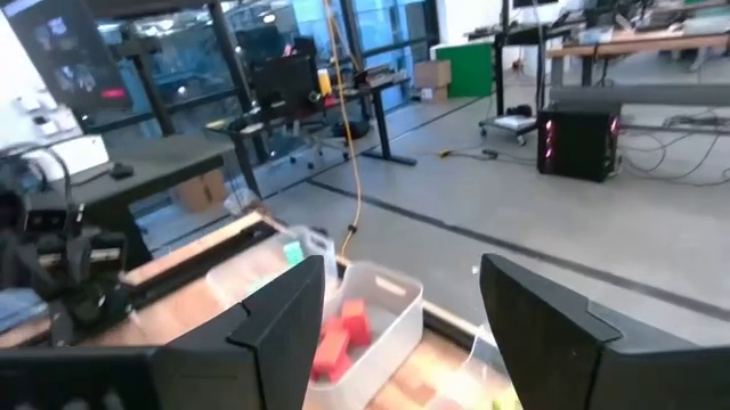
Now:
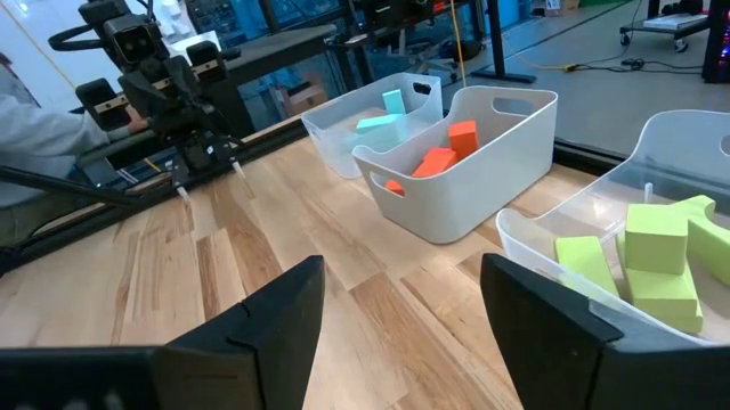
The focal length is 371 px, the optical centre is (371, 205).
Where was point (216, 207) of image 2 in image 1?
hidden
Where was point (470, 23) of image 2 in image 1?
[358, 107]
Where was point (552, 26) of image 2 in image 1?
[427, 112]
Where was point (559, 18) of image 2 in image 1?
[433, 106]
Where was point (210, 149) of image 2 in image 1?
[102, 300]
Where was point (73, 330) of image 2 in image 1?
out of view
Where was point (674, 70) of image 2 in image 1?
[519, 161]
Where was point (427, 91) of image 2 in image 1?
[323, 246]
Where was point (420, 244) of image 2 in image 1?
out of view
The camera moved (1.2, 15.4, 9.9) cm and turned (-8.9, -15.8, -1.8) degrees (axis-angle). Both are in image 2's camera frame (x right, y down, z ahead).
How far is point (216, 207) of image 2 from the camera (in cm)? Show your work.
Match in image 1: hidden, so can't triangulate
Estimated depth ~ 59.8 cm
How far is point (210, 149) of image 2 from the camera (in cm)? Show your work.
Match in image 1: (102, 300)
Lens distortion: small
Corrected for the turn = (102, 300) rotated by (8.9, 15.8, 1.8) degrees = (238, 226)
Disparity in y = 226 - 149 = 77 px
Pixels from centre = 226 - 205 = 21 px
Depth = (focal length * move down - pixels from centre * move ahead) / disparity = (371 * 15.4 - 21 * 9.9) / 77 = (5713.4 - 207.9) / 77 = 5505.5 / 77 = 71.5 cm
